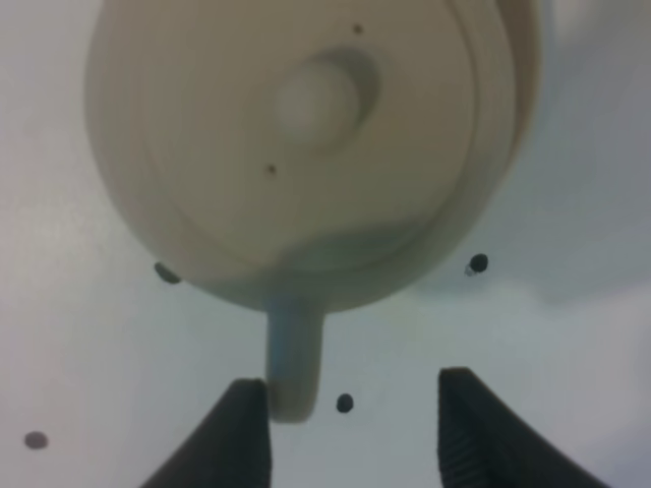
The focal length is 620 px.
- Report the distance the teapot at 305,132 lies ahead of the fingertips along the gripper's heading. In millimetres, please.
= 64
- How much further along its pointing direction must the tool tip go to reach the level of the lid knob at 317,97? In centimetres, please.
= 6.4
